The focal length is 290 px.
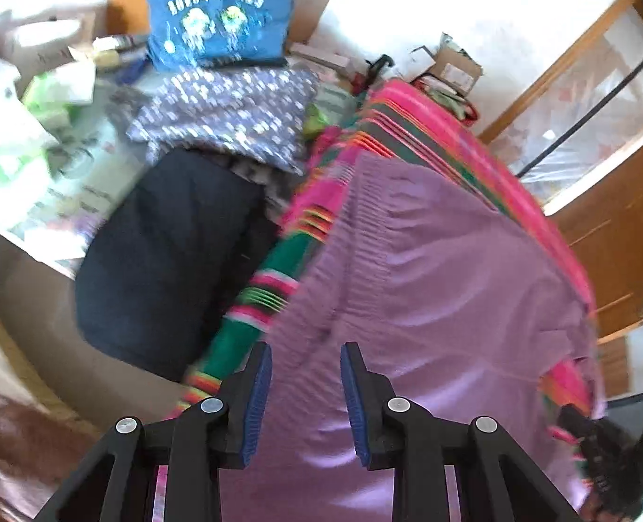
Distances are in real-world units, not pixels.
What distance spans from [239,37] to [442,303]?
531 millimetres

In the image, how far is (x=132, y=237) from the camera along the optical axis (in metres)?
0.236

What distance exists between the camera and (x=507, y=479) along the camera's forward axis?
46 mm

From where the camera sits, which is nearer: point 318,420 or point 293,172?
point 318,420

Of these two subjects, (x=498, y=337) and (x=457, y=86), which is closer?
(x=498, y=337)

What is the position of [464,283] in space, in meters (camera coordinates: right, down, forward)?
(0.128, 0.019, 0.240)

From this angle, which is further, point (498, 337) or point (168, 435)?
point (498, 337)

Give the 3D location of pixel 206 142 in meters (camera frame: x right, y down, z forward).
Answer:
(-0.131, -0.139, 0.301)

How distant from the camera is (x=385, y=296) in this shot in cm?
19.6

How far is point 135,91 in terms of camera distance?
1.161ft

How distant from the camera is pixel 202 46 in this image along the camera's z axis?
38.3cm

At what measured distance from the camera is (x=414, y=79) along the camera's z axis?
1016 millimetres

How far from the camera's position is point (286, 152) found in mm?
320

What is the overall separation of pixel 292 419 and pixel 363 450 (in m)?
0.079

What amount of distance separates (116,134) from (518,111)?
1479mm

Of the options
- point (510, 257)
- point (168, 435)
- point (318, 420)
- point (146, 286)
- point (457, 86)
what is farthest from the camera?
point (457, 86)

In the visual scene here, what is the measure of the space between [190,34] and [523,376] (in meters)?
0.672

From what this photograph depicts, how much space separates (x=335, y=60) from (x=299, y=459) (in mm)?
1312

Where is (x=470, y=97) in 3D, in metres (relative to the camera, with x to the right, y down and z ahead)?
(0.695, -0.758, 1.074)

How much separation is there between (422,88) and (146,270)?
3.934ft

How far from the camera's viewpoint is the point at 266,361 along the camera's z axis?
10.3 cm

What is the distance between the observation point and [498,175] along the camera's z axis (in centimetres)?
45.4

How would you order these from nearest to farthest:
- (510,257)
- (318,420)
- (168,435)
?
(168,435) → (318,420) → (510,257)
